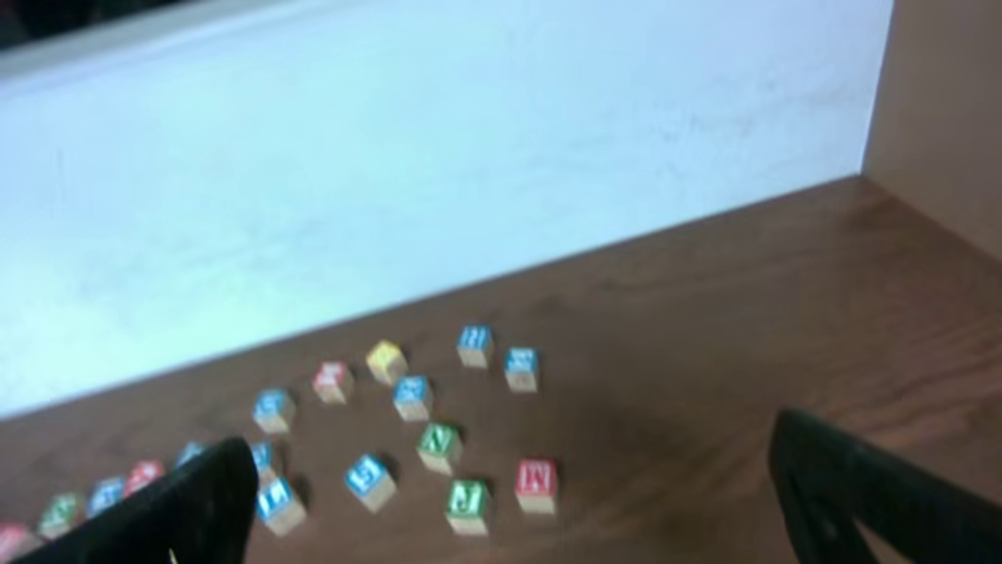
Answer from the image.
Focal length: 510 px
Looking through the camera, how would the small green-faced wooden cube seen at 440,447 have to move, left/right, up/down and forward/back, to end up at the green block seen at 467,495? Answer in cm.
2.7cm to the right, 2.7cm down, 4.2cm back
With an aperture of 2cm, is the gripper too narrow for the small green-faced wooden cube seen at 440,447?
yes
